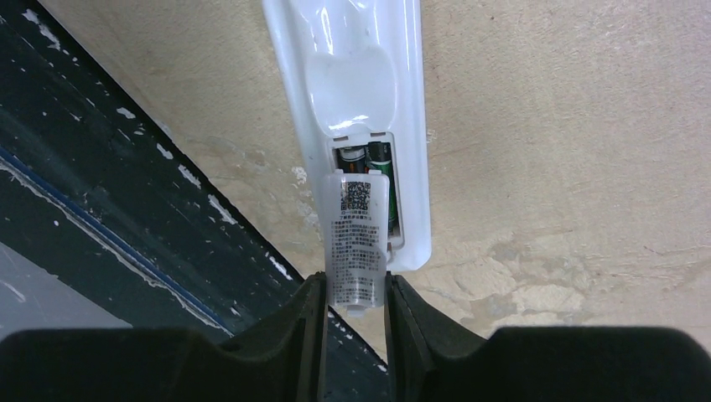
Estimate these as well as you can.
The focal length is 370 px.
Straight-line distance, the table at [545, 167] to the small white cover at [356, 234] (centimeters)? ~9.1 centimetres
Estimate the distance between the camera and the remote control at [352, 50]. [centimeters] ~11.4 centimetres
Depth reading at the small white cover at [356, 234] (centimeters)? ~13.4 centimetres
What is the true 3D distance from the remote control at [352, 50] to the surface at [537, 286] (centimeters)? ~16.7 centimetres
